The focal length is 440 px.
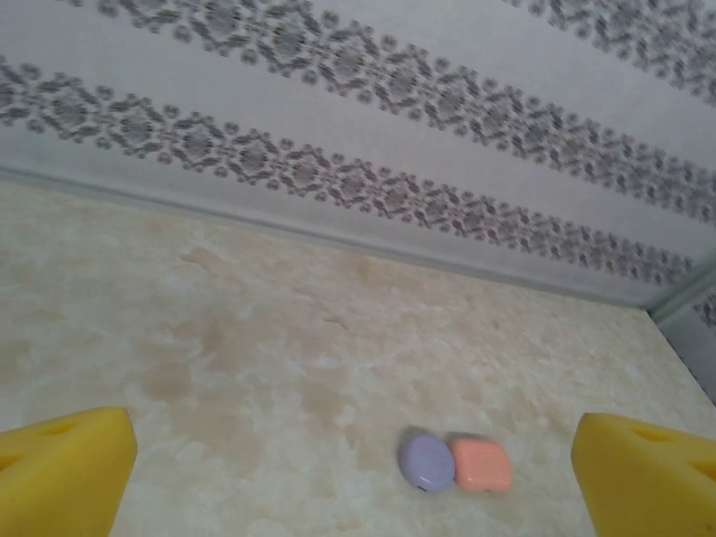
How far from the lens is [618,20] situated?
428 mm

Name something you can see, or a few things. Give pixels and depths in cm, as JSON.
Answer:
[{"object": "purple case", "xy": [427, 462], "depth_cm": 37.3}]

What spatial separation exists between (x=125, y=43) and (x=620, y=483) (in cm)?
46.5

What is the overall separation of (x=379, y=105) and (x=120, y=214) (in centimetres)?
29.3

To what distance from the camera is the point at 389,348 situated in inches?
18.57

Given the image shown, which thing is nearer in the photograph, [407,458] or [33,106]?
[407,458]

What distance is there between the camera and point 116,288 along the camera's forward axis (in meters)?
0.393

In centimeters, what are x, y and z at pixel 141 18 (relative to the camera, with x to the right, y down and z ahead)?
(-18.0, -21.9, 37.5)

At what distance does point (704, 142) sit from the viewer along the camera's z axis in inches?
21.70

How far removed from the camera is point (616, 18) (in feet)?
1.399

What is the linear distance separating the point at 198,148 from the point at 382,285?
0.848 feet

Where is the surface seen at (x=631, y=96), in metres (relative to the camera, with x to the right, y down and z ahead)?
(0.317, -0.198, 0.491)

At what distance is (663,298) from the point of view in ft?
2.552

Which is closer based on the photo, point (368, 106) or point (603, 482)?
point (603, 482)

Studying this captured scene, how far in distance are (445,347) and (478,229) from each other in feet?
0.628

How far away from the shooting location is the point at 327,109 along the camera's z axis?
0.458 meters

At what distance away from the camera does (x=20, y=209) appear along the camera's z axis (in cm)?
40.8

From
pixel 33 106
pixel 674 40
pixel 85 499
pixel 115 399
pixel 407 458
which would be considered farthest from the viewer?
pixel 674 40
